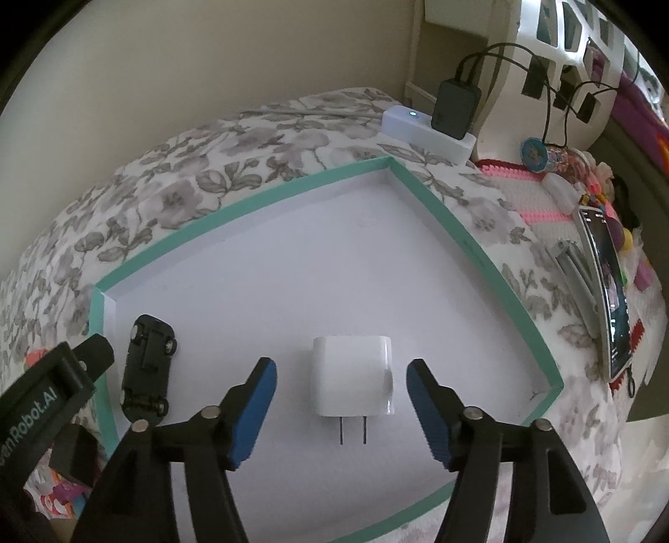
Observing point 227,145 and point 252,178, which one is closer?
point 252,178

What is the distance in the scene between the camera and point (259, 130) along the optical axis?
28.6 centimetres

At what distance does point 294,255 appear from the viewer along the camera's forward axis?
188mm

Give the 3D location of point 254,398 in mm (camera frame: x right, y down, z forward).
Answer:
(-31, 38, 86)

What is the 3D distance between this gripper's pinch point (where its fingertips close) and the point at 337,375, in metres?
0.008

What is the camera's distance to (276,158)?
0.248 m

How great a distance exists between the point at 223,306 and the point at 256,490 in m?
0.126

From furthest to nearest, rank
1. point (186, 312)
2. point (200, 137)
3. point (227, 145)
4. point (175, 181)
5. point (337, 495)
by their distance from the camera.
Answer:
point (200, 137) → point (227, 145) → point (175, 181) → point (186, 312) → point (337, 495)

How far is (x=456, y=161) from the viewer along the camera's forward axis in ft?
0.823

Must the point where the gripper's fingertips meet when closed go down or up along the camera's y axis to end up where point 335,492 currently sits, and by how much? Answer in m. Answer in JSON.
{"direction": "down", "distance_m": 0.080}

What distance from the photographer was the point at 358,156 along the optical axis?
0.249 m

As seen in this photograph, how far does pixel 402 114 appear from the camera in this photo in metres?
0.254

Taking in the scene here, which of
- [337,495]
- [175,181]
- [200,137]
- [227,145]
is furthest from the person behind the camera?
[200,137]

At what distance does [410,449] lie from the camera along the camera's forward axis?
0.129 m

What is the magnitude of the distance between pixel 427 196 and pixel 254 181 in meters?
0.167

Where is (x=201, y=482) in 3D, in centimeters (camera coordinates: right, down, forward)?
(-3.4, 4.7, 4.4)

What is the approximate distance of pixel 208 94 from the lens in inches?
11.55

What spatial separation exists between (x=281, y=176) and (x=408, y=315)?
18.3 cm

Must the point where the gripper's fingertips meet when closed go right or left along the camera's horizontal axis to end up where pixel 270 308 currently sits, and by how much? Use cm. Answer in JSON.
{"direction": "left", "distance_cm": 4.8}

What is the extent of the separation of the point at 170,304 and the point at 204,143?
0.834 ft

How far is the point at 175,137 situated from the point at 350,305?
0.413m

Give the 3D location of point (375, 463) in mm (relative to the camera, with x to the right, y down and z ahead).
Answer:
(21, 99, 126)

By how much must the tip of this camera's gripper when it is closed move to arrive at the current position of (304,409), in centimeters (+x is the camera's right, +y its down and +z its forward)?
(-2.2, 3.2, 1.1)

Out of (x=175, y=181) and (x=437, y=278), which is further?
(x=175, y=181)

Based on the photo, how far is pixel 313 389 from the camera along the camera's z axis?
0.123 m

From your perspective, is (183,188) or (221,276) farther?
(183,188)

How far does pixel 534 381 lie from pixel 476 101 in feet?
0.864
